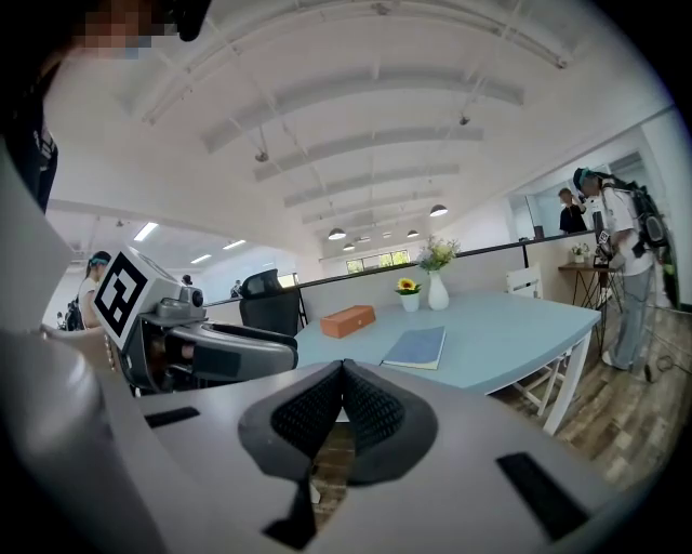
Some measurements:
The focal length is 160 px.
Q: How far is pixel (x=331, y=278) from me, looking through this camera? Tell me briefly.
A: Roughly 1.12 m from the viewpoint.
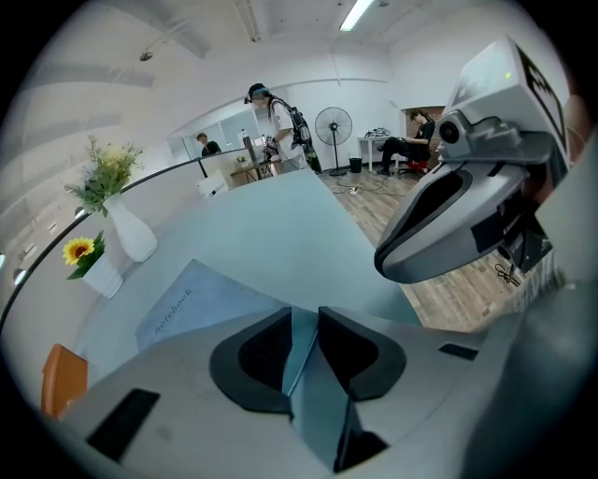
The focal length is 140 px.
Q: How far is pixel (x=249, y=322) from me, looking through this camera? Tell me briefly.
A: Roughly 0.08 m from the viewpoint.
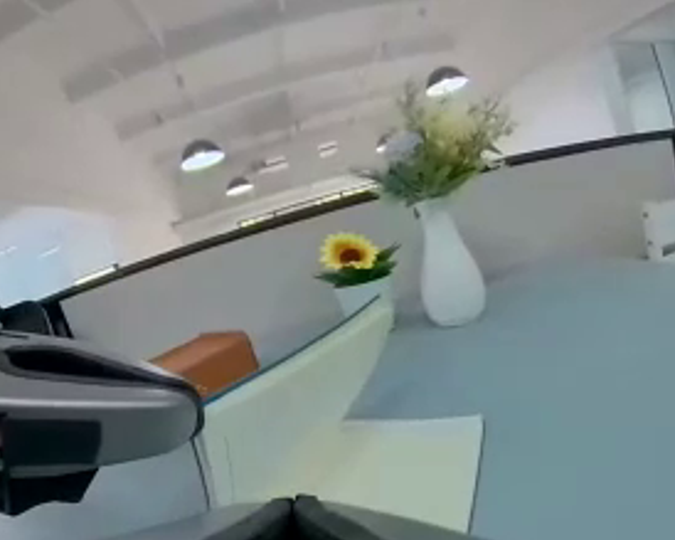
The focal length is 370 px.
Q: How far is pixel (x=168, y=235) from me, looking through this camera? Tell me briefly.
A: Roughly 5.40 m from the viewpoint.
